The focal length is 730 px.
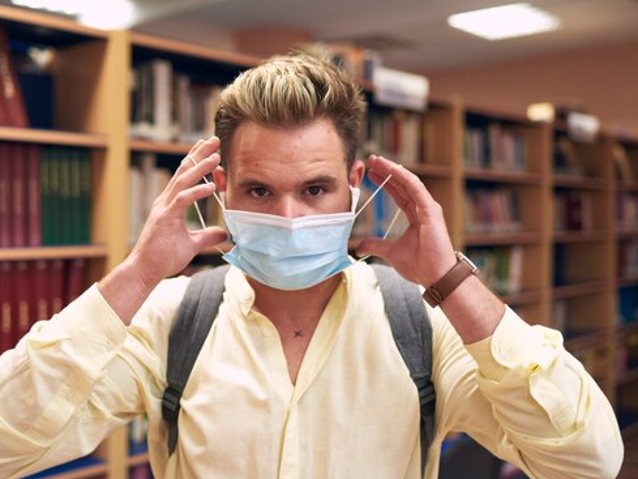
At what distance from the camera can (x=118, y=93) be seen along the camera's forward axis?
254cm

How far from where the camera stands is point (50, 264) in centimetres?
253

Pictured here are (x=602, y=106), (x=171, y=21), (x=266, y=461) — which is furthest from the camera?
(x=602, y=106)

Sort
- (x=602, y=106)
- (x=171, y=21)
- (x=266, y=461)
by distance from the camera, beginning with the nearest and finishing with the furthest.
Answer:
(x=266, y=461) → (x=171, y=21) → (x=602, y=106)

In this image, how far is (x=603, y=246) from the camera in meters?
5.63

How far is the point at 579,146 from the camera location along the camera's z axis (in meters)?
5.75

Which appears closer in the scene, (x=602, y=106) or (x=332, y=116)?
(x=332, y=116)

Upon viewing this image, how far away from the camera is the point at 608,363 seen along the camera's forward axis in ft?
18.1

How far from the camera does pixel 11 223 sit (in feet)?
7.95

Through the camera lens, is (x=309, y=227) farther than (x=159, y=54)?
No

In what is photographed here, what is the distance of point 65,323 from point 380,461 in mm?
564

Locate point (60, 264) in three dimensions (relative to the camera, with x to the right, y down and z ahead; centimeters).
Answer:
(-92, 9, 255)

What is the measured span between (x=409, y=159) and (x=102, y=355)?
292cm

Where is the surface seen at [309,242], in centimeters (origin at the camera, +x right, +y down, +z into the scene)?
(-2, 0, 129)

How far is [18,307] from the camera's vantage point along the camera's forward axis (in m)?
2.46

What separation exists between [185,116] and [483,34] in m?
4.28

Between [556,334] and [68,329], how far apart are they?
30.8 inches

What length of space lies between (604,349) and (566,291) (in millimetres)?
746

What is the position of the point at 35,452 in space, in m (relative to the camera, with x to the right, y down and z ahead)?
(-0.46, 0.34, 1.16)

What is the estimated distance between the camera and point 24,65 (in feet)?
9.07

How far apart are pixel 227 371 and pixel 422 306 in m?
0.37

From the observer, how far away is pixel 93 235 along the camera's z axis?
2637mm

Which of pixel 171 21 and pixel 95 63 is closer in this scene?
pixel 95 63
